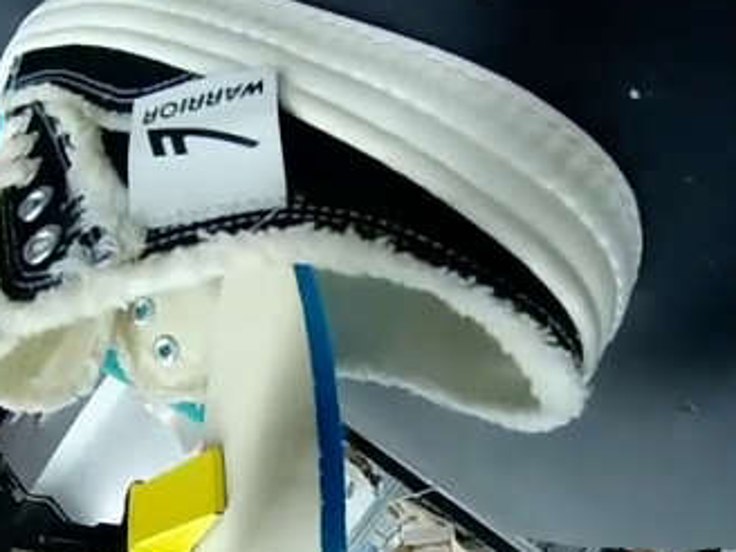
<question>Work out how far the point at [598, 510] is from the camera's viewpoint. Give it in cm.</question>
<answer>26.0 cm</answer>
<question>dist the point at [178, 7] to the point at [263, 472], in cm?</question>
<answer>12.5 cm</answer>
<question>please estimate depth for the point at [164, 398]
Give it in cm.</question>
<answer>15.2 cm</answer>
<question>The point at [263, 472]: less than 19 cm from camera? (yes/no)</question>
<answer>yes</answer>
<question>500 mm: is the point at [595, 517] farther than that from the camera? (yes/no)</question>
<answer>no</answer>
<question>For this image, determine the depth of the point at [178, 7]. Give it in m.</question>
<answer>0.110 m</answer>
